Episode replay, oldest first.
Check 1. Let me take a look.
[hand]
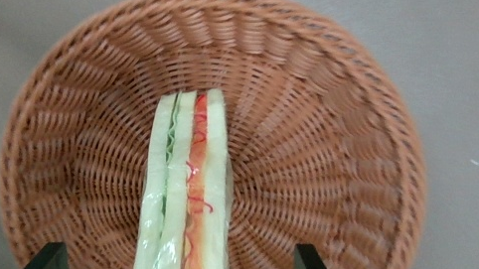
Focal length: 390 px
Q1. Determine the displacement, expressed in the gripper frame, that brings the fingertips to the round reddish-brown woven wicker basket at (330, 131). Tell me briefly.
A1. It needs 4.0 inches to the right, 1.1 inches up and 5.2 inches forward.

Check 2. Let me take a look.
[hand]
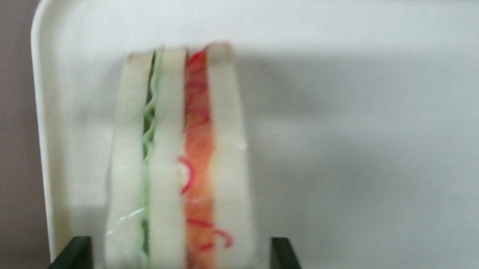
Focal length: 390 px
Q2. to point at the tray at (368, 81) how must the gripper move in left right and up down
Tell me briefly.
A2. Roughly 3.4 inches to the right and 2.7 inches up.

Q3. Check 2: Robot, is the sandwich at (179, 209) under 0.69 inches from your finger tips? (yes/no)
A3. no

